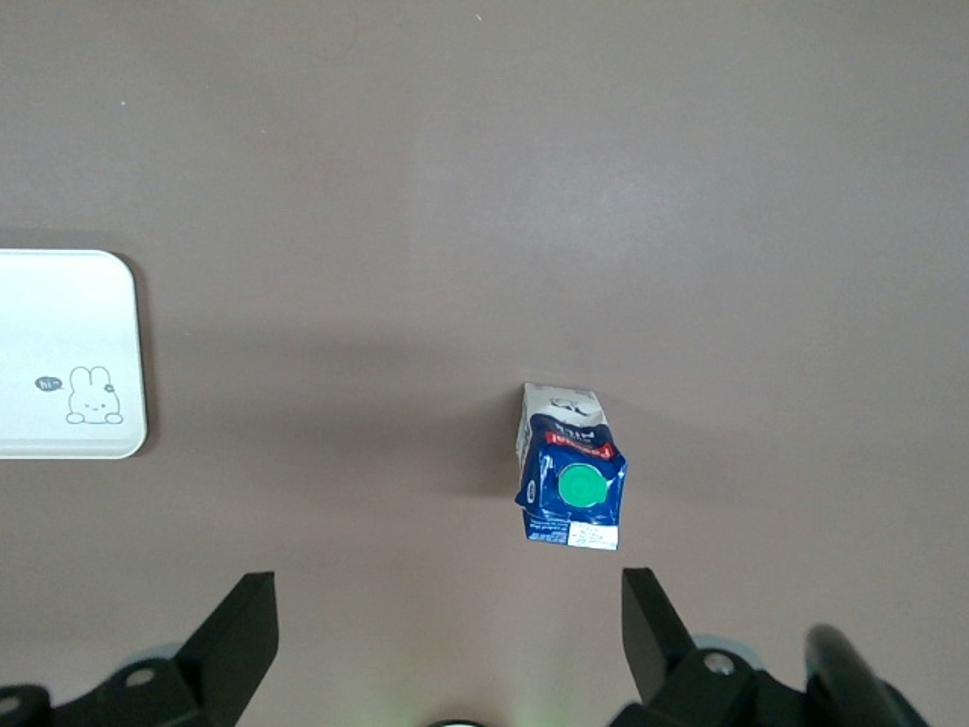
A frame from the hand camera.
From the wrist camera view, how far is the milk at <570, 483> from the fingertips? I'd put it at 28.1 cm.
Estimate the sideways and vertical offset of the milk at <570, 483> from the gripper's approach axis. Shift 7.4 cm to the right and 5.9 cm down.
